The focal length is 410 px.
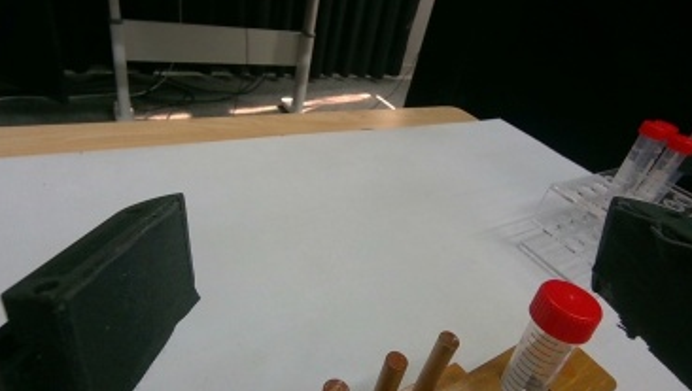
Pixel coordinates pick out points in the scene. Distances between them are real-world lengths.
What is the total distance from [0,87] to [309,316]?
1900 millimetres

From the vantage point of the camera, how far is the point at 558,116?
3.916ft

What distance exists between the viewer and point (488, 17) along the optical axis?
4.492 feet

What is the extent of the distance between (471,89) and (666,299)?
1551 millimetres

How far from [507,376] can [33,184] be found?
0.36 metres

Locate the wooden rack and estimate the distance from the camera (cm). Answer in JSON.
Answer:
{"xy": [585, 386], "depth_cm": 16.6}

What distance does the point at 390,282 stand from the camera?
31.5cm

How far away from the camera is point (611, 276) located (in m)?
0.08

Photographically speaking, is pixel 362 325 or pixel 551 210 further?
pixel 551 210

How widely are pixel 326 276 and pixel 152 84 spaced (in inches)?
77.43

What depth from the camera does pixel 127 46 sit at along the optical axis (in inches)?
60.32

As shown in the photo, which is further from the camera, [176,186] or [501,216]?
[501,216]

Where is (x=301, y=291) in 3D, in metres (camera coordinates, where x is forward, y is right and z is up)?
(0.289, -0.031, -0.068)

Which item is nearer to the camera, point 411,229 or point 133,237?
point 133,237

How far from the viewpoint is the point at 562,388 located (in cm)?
16.3

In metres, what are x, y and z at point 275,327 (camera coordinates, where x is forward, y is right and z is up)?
(0.260, -0.045, -0.084)

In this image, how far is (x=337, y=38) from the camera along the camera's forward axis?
7.771 ft

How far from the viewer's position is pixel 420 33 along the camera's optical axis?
8.964 feet
